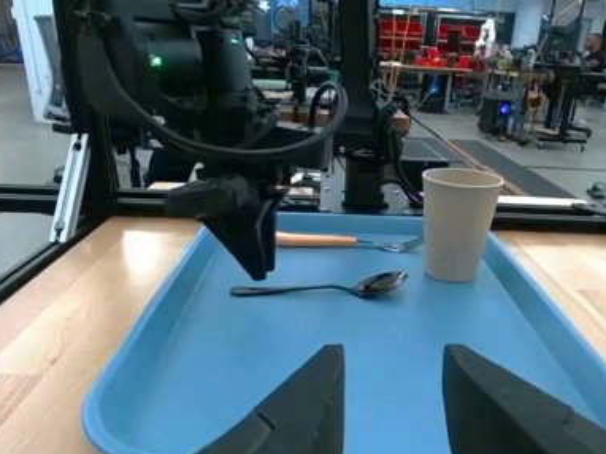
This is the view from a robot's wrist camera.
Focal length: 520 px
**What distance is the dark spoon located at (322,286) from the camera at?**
51.2 cm

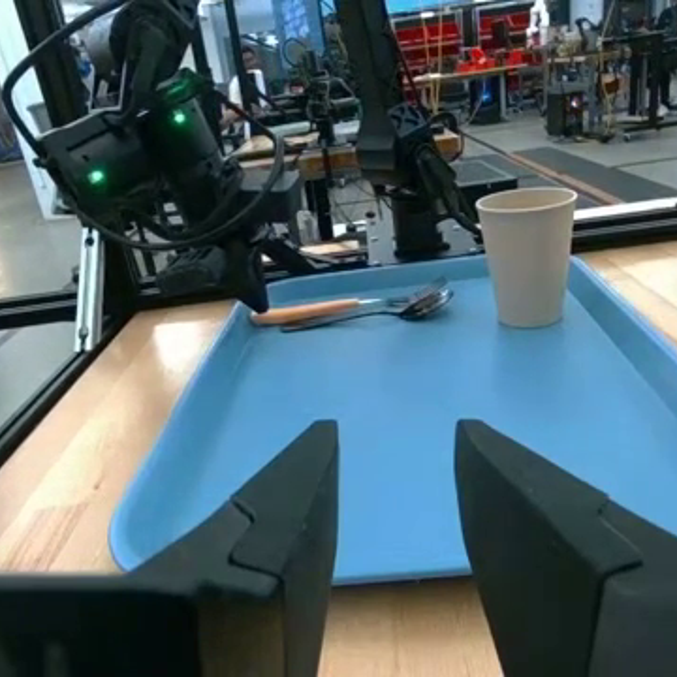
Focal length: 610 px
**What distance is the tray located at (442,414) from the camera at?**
41.8 cm

